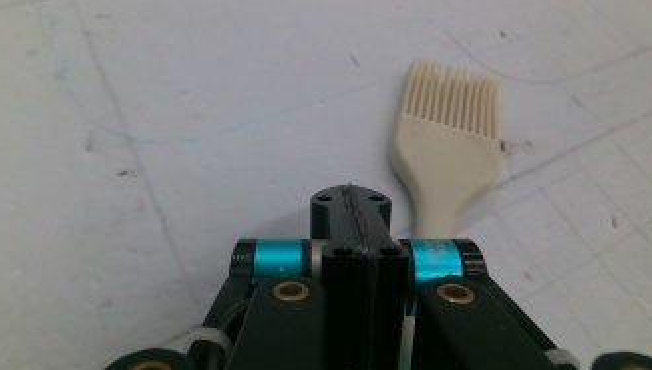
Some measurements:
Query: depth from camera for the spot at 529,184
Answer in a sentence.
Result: That's 135 mm.
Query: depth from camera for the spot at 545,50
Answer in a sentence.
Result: That's 173 mm.
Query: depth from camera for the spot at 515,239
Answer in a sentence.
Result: That's 123 mm.
